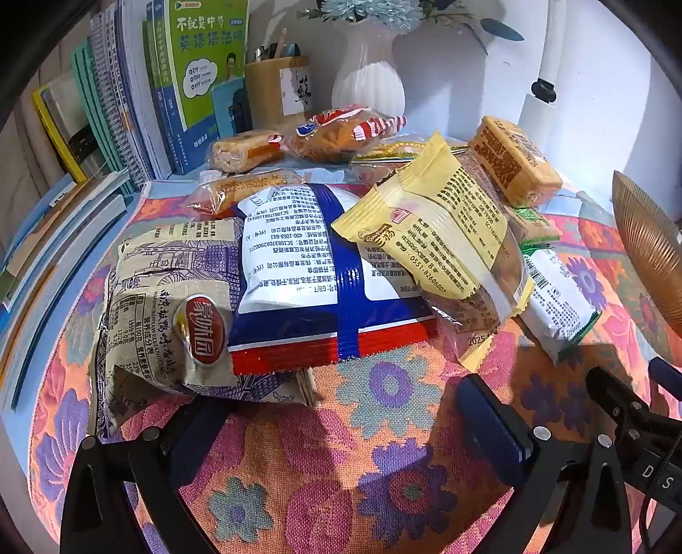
[request] Guess how far pixel x=269, y=232 is from the lens.
[reply] Pixel x=269, y=232 sits about 8.6 cm away.
[request] Need depth of pixel x=232, y=296 from the camera.
[reply] 7.9 cm from the camera.
[request] What's the range from the camera to pixel x=305, y=316?
[reply] Approximately 7.9 cm.
[request] pixel x=166, y=458 or pixel x=377, y=195 nearer to camera
[reply] That's pixel x=166, y=458.
[request] Camera distance of pixel x=294, y=426?
[reply] The depth is 9.3 cm.
[request] Find the distance between pixel x=292, y=250 and the camera.
[reply] I'd say 8.3 cm.
